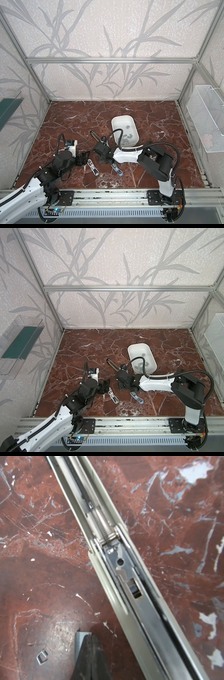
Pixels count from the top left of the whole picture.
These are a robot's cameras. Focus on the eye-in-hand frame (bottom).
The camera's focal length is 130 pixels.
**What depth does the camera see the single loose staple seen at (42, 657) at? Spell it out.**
nine centimetres

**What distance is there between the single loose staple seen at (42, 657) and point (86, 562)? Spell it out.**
eight centimetres

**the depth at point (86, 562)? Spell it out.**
ten centimetres

